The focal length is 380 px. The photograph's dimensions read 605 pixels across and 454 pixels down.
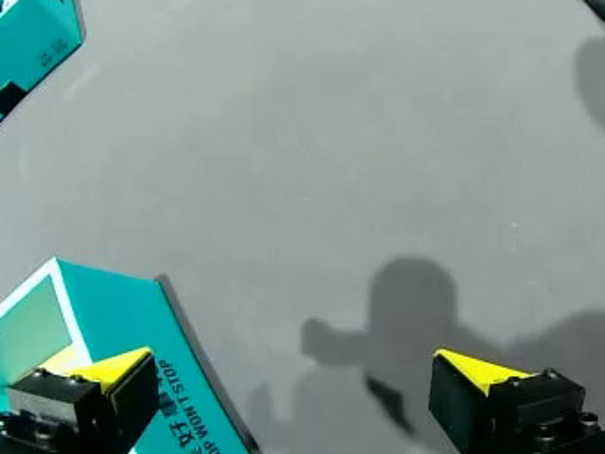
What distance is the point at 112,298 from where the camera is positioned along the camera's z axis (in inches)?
10.23

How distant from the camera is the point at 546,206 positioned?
299 mm

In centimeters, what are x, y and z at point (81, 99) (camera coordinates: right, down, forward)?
(-29.7, -16.9, 43.0)

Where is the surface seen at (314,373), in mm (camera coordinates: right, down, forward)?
(9, 124, 306)

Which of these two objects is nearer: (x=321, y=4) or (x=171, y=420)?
(x=171, y=420)

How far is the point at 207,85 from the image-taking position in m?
0.39

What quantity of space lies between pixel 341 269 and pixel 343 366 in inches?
3.27

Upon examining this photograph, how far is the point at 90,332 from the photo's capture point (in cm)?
21.2

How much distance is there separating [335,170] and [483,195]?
0.449ft

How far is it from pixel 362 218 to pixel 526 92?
219 millimetres

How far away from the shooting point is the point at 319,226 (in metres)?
0.33

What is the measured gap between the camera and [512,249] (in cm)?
29.8

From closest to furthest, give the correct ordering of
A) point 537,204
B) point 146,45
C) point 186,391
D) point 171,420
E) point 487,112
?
1. point 171,420
2. point 186,391
3. point 537,204
4. point 487,112
5. point 146,45

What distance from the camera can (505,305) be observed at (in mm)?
289

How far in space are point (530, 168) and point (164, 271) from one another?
362 mm

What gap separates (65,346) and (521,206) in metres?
0.48

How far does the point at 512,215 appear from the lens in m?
0.30

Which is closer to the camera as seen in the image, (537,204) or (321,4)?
(537,204)

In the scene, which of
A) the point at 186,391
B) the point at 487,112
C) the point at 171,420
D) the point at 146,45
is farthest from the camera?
the point at 146,45

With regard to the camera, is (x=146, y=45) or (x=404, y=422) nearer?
(x=404, y=422)

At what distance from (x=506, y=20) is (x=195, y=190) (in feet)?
1.30

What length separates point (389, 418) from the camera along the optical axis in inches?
11.27

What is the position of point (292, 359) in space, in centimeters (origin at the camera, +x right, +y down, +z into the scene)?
(-0.9, 11.3, 31.3)
